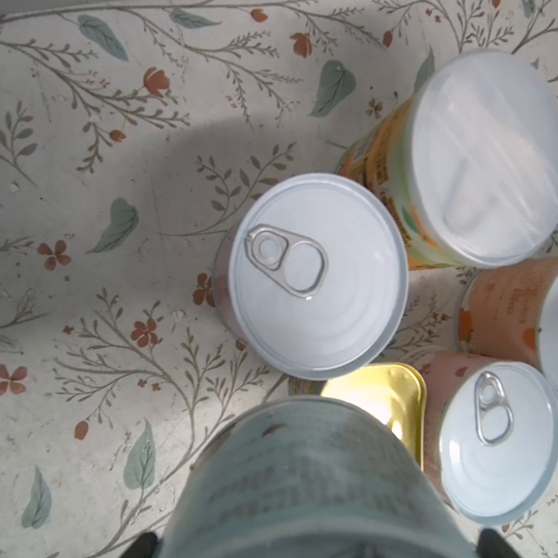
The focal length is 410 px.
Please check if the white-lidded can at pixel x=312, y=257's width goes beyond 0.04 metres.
Yes.
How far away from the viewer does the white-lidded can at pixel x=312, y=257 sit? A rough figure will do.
0.16 metres.
